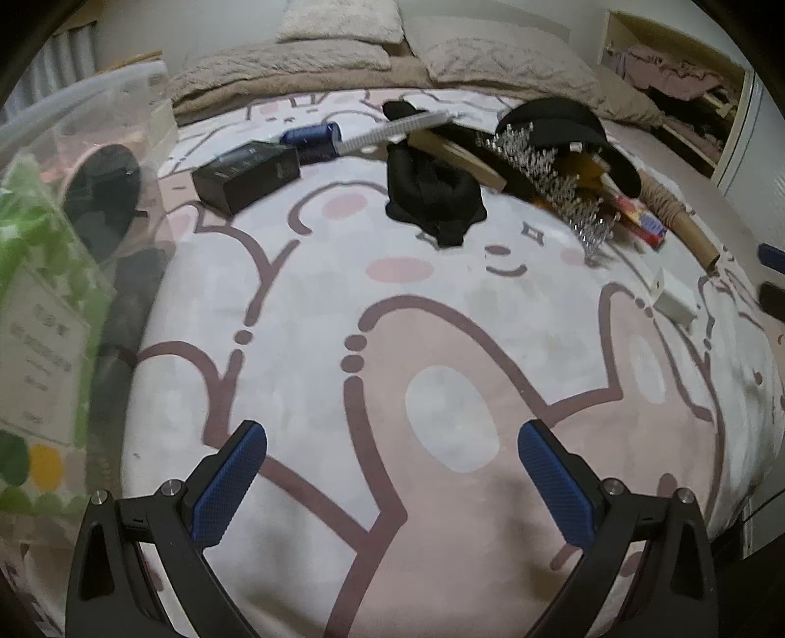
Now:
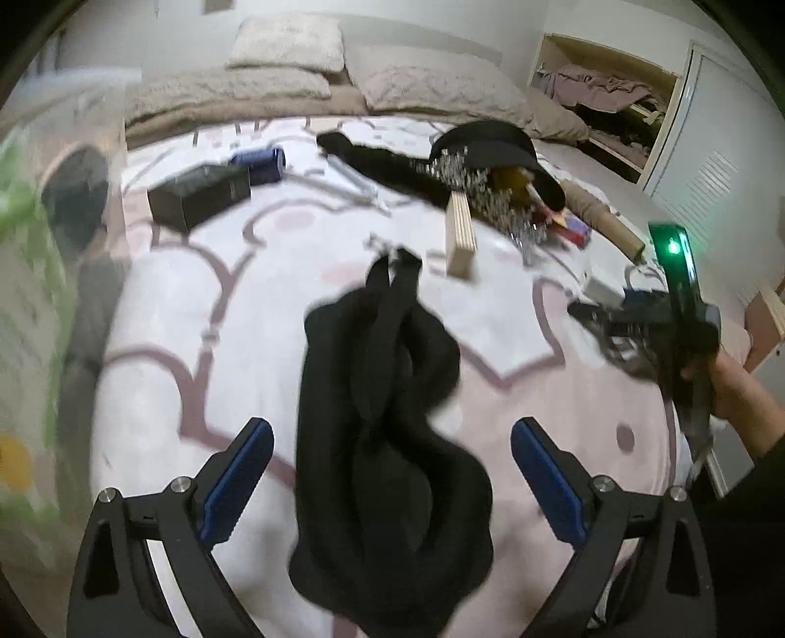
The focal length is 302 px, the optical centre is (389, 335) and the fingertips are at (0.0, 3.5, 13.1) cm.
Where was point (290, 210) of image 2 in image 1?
[341, 192]
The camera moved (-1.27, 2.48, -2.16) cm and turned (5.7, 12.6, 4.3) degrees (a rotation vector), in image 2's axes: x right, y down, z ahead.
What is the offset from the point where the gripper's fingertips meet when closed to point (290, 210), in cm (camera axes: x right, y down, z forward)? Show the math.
Same point in image 1: (341, 192)
Lens distortion: too large to triangulate
Estimated depth ≈ 30.0 cm
Right of the camera ≈ -10.9 cm
Down from the camera ≈ -13.8 cm
Offset = (right, down, depth) - fingertips = (-10.9, -13.8, 30.0) - (0.0, 3.5, 13.1) = (-10.9, -17.3, 16.9) cm
Between the fingers? no
